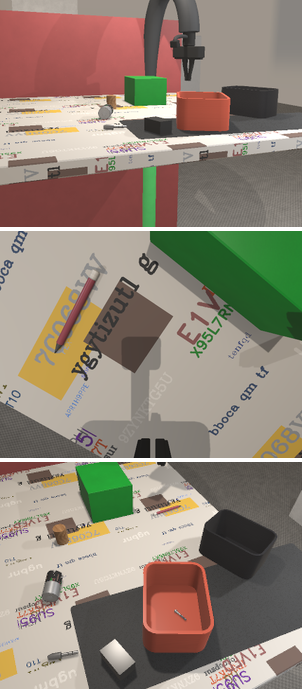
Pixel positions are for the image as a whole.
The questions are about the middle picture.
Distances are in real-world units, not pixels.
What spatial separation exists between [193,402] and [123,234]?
0.19 metres

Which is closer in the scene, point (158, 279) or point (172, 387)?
point (158, 279)

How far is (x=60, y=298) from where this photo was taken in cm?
19.4

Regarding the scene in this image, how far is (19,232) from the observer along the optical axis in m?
0.18

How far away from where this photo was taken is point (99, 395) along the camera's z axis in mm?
216

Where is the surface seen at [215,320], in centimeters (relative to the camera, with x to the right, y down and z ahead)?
(6.5, -2.4, 19.8)

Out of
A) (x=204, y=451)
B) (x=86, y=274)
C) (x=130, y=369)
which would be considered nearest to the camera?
(x=86, y=274)

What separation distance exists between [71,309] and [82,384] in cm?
8.1

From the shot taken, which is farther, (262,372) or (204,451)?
(204,451)

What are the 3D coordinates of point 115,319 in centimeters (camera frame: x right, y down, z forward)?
(-3.7, -2.6, 19.8)

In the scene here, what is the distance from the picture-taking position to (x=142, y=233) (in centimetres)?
18.1

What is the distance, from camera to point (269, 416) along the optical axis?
8.67 inches

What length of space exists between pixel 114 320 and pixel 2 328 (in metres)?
0.12

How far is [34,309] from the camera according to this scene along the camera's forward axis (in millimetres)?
196

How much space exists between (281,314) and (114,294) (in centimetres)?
14.2

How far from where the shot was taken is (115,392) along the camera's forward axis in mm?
215

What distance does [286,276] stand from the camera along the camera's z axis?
0.10 metres
